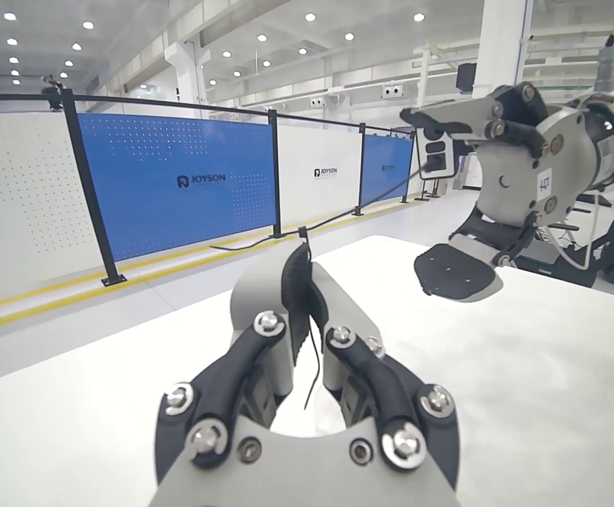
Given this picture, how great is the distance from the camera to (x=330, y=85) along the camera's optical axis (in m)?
5.25

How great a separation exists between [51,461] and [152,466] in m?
0.09

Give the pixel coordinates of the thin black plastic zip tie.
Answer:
(303, 234)

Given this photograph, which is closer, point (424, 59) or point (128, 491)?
point (128, 491)

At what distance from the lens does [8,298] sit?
57.59 inches

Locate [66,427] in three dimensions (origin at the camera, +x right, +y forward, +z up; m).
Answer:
(-0.238, 0.237, -0.171)

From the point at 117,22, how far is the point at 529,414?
640.9 centimetres

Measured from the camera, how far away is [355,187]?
3.45m

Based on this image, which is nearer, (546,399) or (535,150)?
(535,150)

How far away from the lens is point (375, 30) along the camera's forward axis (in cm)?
466.5

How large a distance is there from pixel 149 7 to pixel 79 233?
4.74m

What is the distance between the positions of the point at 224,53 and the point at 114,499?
257.47 inches

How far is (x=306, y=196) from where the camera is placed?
2933mm

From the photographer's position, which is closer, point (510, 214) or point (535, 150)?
point (535, 150)

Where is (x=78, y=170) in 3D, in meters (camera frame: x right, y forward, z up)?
(-1.318, 1.474, 0.478)

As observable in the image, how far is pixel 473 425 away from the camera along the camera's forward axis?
9.69 inches

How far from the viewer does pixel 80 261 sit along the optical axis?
1.63m

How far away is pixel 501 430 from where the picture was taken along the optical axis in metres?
0.24
